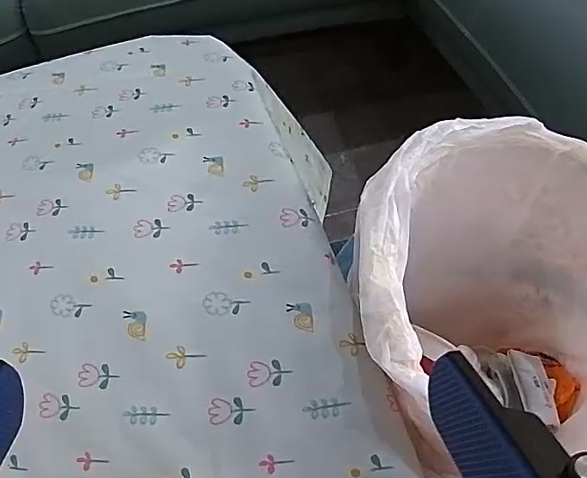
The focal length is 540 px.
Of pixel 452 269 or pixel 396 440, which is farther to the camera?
pixel 452 269

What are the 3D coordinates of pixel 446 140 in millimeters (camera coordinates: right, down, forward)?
(104, -65, 351)

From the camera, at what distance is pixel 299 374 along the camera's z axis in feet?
0.96

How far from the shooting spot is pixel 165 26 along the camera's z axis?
81.6cm

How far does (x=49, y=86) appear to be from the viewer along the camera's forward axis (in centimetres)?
44.6

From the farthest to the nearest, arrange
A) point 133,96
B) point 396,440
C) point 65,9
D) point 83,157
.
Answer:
point 65,9 → point 133,96 → point 83,157 → point 396,440

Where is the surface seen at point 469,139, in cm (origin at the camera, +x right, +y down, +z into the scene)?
(12.4, -6.7, 35.9)

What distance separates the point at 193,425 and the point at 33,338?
0.376ft

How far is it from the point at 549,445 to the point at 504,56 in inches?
27.93

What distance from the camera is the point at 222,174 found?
38.0 cm

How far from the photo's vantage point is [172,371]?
292 millimetres

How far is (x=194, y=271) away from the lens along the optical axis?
33.2 cm

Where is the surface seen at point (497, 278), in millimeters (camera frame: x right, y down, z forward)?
(189, 38, 474)

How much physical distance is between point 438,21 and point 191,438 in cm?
79.3

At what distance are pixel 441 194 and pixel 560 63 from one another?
364mm

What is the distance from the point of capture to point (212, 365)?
295 mm

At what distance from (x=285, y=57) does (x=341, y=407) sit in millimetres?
1029

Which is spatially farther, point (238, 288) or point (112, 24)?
point (112, 24)

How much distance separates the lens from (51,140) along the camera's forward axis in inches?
15.86

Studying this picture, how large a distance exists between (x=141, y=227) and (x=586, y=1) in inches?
26.09

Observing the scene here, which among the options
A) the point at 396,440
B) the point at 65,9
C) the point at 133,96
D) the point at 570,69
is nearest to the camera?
the point at 396,440

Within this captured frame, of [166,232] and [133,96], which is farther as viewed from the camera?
[133,96]

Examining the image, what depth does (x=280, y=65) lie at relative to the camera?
45.74 inches
